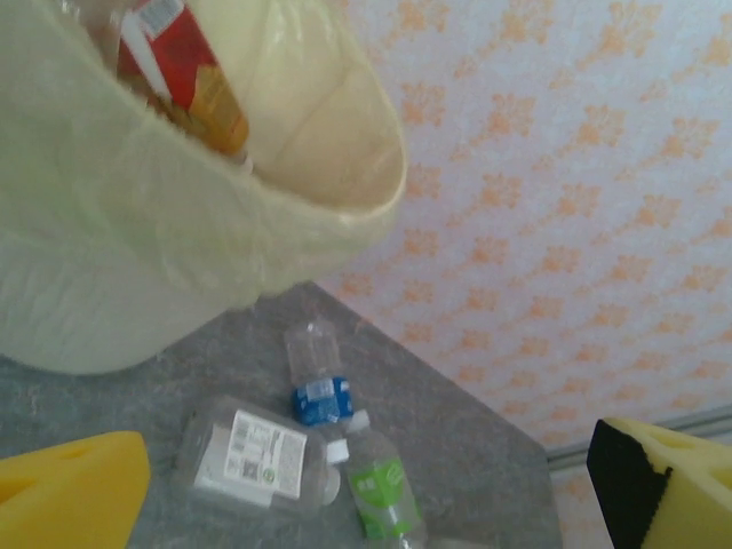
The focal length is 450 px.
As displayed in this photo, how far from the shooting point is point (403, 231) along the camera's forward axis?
1.951ft

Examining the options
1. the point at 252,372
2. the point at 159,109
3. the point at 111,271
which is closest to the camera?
the point at 111,271

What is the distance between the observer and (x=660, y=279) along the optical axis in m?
0.60

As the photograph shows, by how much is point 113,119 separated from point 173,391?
338 millimetres

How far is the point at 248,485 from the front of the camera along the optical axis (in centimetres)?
39.3

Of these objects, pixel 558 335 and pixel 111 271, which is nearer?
pixel 111 271

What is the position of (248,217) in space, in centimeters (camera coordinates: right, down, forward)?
(-4.8, -2.5, 19.5)

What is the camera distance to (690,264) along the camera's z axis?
577 mm

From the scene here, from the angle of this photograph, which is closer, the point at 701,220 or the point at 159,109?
the point at 159,109

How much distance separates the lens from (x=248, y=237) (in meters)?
0.20

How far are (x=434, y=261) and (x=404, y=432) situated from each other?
0.25m

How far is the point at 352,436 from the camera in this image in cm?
52.8

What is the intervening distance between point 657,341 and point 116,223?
2.483ft

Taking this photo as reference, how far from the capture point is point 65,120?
6.28 inches

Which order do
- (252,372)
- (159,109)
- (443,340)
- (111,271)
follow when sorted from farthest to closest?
1. (443,340)
2. (252,372)
3. (159,109)
4. (111,271)

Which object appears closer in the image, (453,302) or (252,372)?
(252,372)

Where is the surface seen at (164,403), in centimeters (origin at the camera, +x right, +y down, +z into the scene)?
(-18.7, 12.1, 42.6)

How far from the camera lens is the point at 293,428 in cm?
45.3

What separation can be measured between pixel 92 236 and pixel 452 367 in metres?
0.67

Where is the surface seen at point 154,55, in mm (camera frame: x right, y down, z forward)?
(-138, -148, 299)

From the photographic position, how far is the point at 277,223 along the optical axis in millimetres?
204

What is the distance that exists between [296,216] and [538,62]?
352 mm

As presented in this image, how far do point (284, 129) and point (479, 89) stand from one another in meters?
0.20
